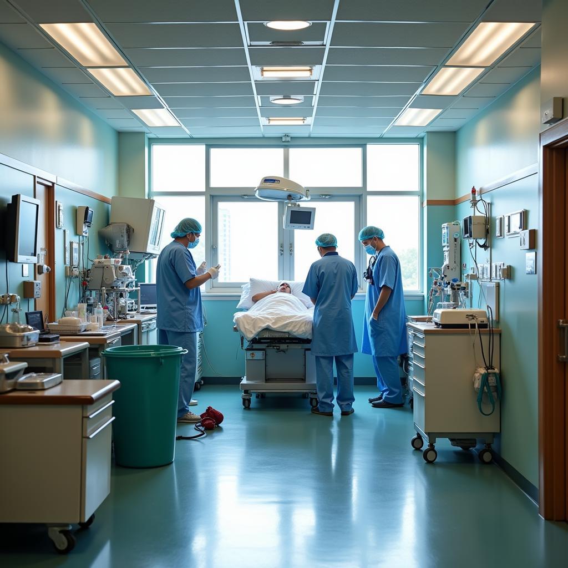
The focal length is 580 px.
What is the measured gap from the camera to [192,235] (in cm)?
525

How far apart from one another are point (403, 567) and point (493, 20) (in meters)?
3.21

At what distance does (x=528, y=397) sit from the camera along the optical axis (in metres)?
3.68

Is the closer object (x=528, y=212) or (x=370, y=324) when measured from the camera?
(x=528, y=212)

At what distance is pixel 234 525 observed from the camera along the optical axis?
3.03 metres

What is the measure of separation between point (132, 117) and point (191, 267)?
2107 mm

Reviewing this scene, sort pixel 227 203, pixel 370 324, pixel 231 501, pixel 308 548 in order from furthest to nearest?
1. pixel 227 203
2. pixel 370 324
3. pixel 231 501
4. pixel 308 548

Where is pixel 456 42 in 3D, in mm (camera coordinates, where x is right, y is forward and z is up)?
(1202, 4043, 1685)

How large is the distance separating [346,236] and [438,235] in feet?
3.77

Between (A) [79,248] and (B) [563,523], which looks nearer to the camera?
(B) [563,523]

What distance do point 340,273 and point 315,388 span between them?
3.92 feet

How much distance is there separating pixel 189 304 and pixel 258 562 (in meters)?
2.73

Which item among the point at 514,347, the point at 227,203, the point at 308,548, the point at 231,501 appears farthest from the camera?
the point at 227,203

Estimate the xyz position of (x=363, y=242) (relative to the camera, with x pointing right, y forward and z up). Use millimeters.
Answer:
(841, 6168, 446)

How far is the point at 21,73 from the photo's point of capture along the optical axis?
170 inches

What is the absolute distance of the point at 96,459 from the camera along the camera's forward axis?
2834mm

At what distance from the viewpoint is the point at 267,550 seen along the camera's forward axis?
108 inches

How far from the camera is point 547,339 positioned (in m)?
3.18

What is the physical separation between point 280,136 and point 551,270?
4593 mm

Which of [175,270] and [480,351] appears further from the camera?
[175,270]

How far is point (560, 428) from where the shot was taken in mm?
3180

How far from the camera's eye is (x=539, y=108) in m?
4.02

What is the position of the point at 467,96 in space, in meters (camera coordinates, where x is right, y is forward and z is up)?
(1.64, 5.20, 1.68)
